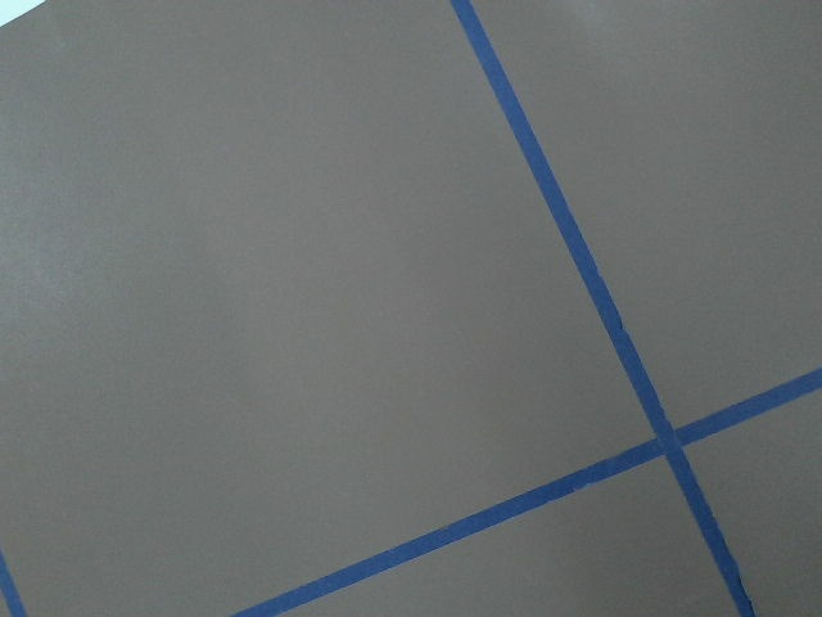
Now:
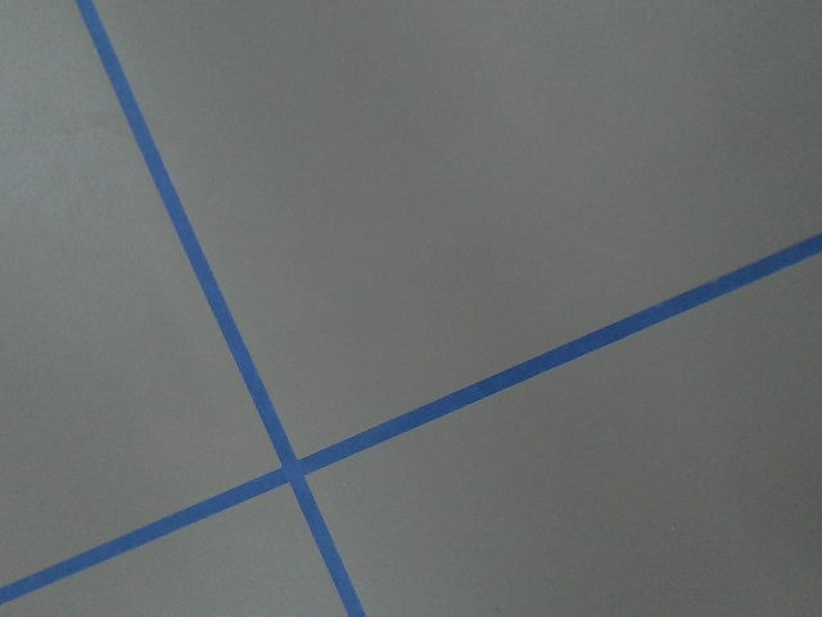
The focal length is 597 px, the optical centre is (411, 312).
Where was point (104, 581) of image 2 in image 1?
out of view
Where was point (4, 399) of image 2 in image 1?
out of view
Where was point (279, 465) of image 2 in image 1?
out of view
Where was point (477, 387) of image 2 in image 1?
out of view
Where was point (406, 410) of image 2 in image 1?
out of view
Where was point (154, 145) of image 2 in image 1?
out of view
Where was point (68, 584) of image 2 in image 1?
out of view
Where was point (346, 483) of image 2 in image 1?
out of view
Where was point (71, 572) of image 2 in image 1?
out of view
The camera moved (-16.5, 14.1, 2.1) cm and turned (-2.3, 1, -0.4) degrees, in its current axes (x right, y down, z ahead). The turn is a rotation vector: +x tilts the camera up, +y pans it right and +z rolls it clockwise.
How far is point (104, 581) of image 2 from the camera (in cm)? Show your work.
Same point in image 1: out of view, so can't triangulate
Depth ≈ 36.8 cm
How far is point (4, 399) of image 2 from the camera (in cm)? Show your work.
Same point in image 1: out of view, so can't triangulate
Depth ≈ 37.3 cm
